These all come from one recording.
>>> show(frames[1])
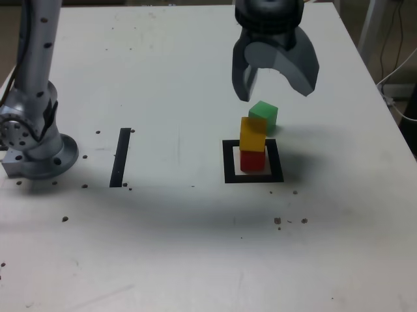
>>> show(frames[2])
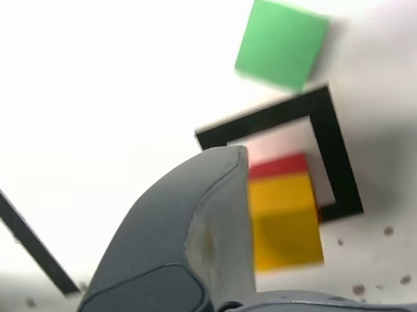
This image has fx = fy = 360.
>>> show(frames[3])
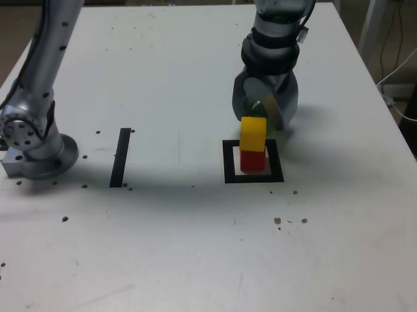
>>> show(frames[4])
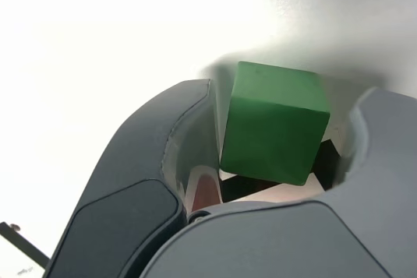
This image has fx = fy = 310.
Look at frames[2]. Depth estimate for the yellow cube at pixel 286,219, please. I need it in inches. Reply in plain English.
7.8 inches, roughly.
